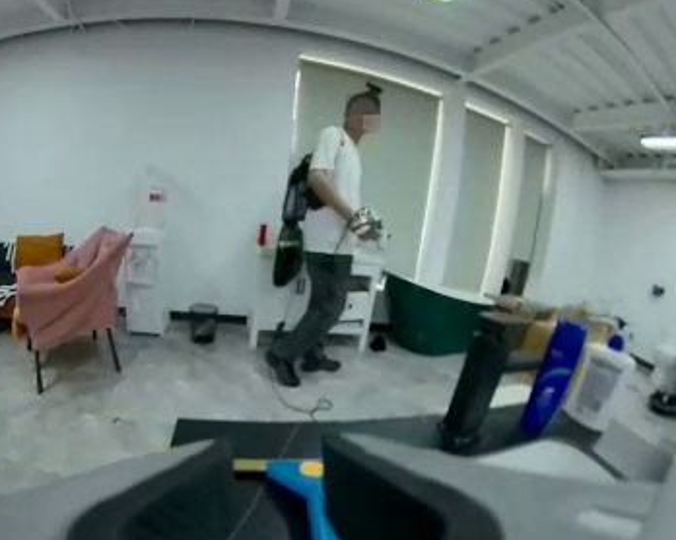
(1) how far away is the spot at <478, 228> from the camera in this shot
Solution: 3.19 meters
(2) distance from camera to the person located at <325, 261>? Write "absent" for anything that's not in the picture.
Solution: 1.61 meters
